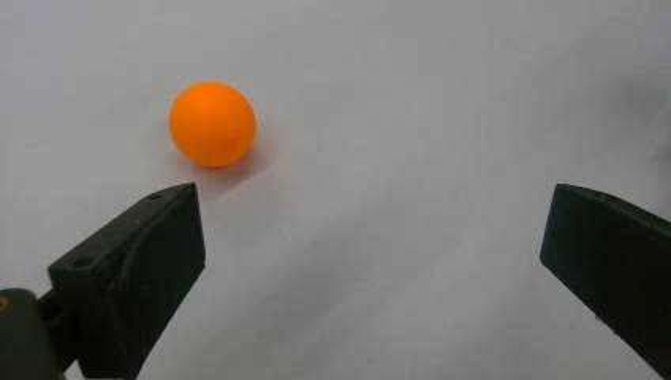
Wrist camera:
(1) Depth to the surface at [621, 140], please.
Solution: It's roughly 21.5 cm from the lens.
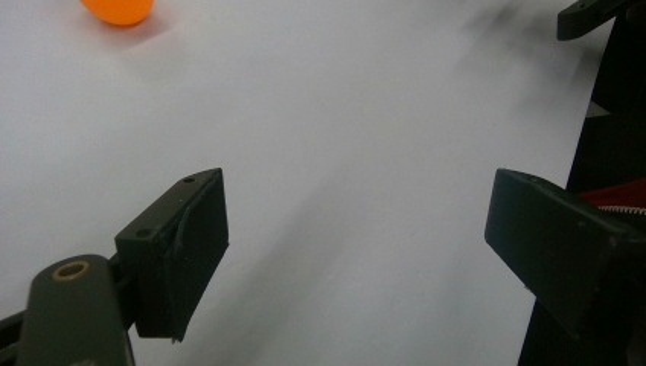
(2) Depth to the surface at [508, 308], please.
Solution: It's roughly 16.2 cm from the lens.
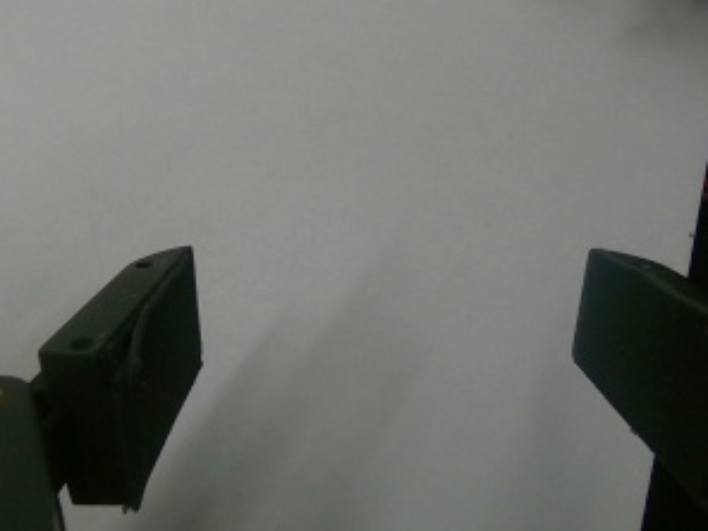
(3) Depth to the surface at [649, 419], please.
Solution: It's roughly 8.3 cm from the lens.
